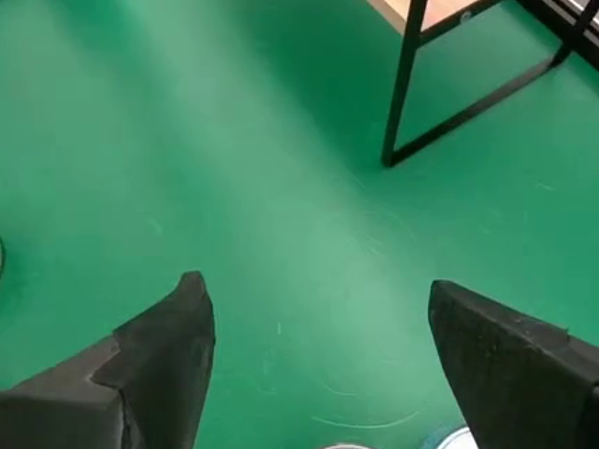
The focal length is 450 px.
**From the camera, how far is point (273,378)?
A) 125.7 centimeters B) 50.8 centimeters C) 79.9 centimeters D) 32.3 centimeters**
D

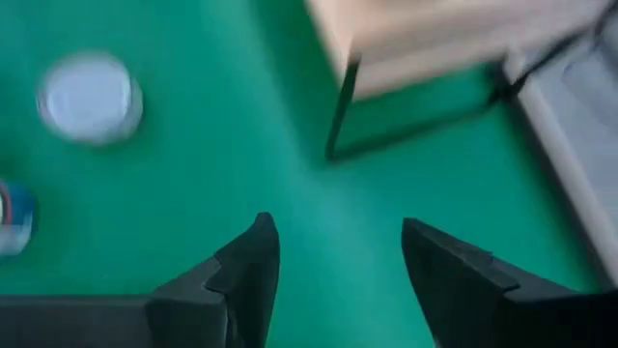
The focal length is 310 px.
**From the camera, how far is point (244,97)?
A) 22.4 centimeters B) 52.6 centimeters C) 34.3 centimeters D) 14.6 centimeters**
C

